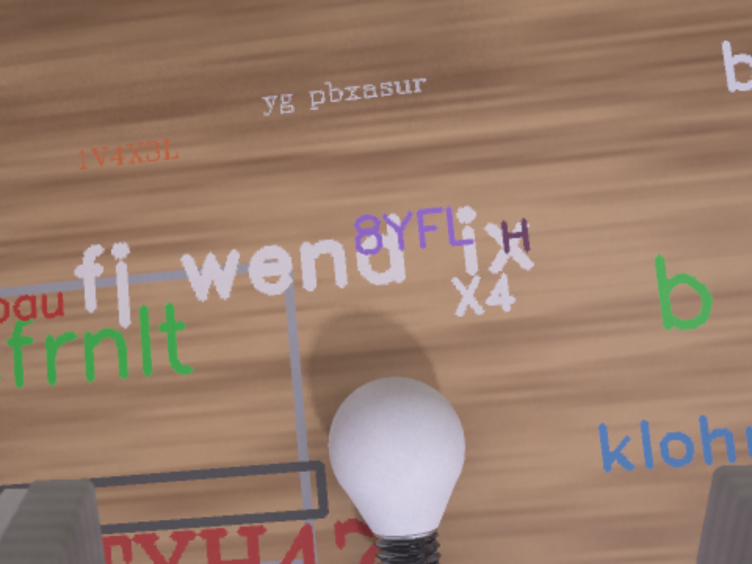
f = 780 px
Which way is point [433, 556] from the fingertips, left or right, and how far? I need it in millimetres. right: 18
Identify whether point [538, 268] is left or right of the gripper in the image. right
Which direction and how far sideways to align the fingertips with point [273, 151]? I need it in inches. left: 0.9
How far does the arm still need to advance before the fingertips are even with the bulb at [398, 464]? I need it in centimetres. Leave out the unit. 7.5
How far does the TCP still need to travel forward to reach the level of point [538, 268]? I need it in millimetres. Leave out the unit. 125
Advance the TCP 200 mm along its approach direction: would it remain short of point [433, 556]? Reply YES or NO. NO.
